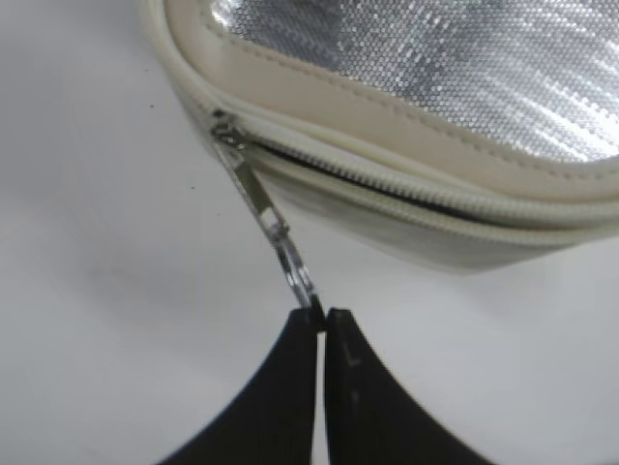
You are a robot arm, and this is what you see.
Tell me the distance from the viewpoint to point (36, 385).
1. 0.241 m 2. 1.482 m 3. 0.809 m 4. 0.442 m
1
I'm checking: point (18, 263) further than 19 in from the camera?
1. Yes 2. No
2
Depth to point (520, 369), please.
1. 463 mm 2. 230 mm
2
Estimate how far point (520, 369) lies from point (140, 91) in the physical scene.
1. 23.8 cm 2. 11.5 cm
1
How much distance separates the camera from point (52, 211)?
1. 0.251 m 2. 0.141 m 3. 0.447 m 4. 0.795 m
1
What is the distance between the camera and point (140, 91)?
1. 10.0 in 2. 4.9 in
1
